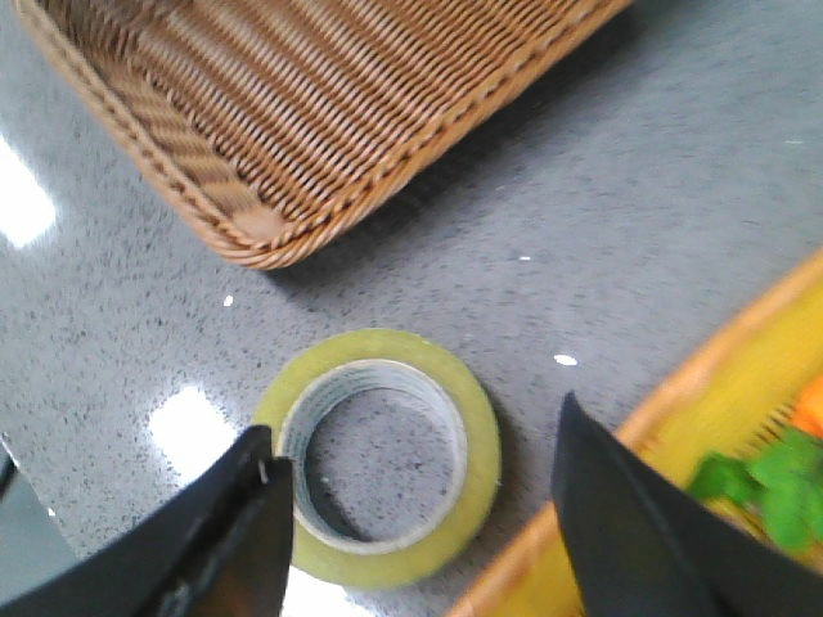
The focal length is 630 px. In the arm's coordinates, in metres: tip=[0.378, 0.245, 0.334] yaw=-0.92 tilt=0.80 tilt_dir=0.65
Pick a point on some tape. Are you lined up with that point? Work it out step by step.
Tape: pixel (361, 360)
Going straight down, the gripper lands at: (424, 538)
Error right in the picture ~ -0.026 m
Error up in the picture ~ 0.074 m
Picture right, in the arm's axes = (cos(yaw), sin(yaw)) = (cos(-0.92), sin(-0.92)) = (0.606, -0.796)
Picture up, in the arm's axes = (-sin(yaw), cos(yaw)) = (0.796, 0.606)
Move = error right * picture right + error up * picture up = -0.026 * (0.606, -0.796) + 0.074 * (0.796, 0.606) = (0.043, 0.066) m
New position = tip + move = (0.378, 0.245) + (0.043, 0.066) = (0.421, 0.311) m
Length of the move = sqrt(0.043**2 + 0.066**2) = 0.079 m
Lined up (within 0.02 m)? 0.079 >= 0.02, so no
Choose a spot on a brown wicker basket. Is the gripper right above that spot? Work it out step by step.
Brown wicker basket: pixel (275, 116)
Going straight down, the gripper lands at: (424, 538)
Error right in the picture ~ -0.081 m
Error up in the picture ~ 0.232 m
Picture right, in the arm's axes = (cos(yaw), sin(yaw)) = (cos(-0.92), sin(-0.92)) = (0.606, -0.796)
Picture up, in the arm's axes = (-sin(yaw), cos(yaw)) = (0.796, 0.606)
Move = error right * picture right + error up * picture up = -0.081 * (0.606, -0.796) + 0.232 * (0.796, 0.606) = (0.136, 0.205) m
New position = tip + move = (0.378, 0.245) + (0.136, 0.205) = (0.514, 0.450) m
Length of the move = sqrt(0.136**2 + 0.205**2) = 0.246 m
Lined up (within 0.02 m)? 0.246 >= 0.02, so no
